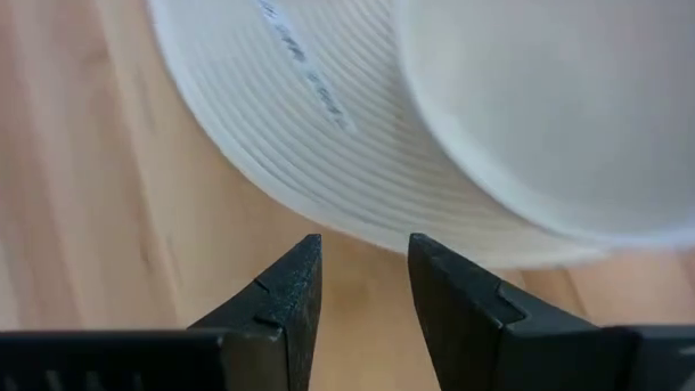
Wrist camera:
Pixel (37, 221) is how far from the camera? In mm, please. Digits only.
175

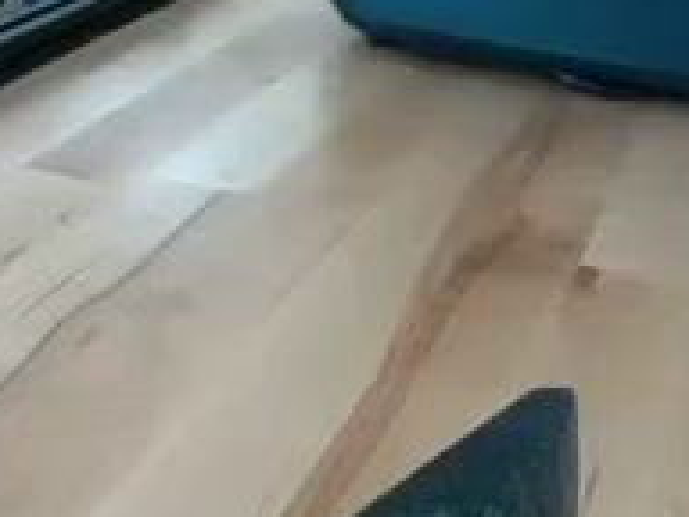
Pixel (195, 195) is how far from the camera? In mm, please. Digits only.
473

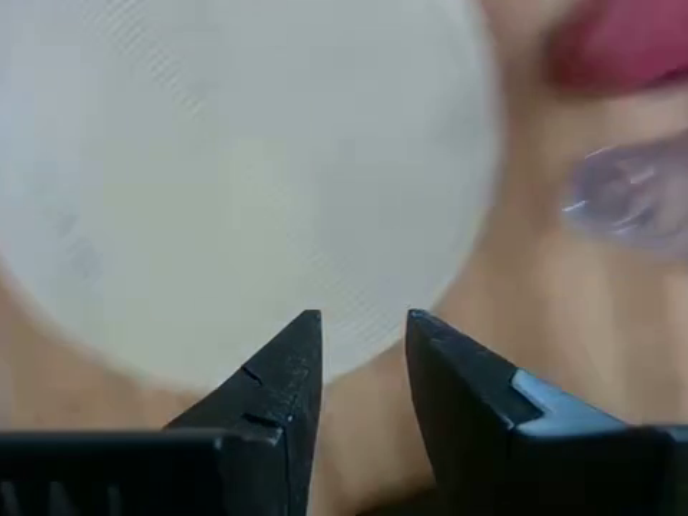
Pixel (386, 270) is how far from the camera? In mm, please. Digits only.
334

